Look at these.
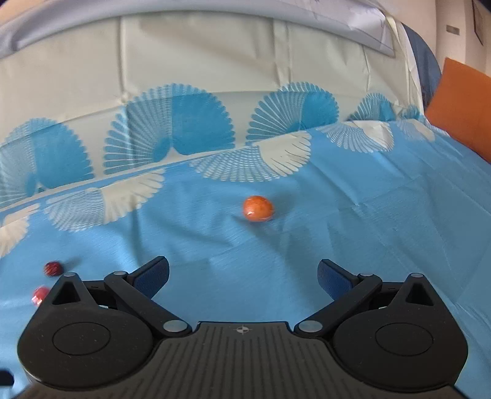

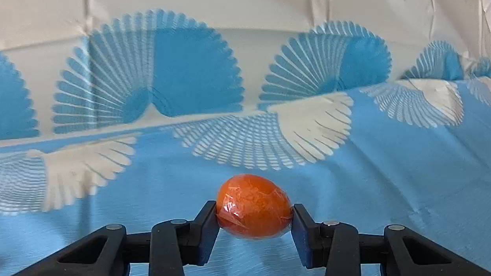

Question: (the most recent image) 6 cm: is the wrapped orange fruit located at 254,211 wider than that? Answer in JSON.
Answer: {"value": false}

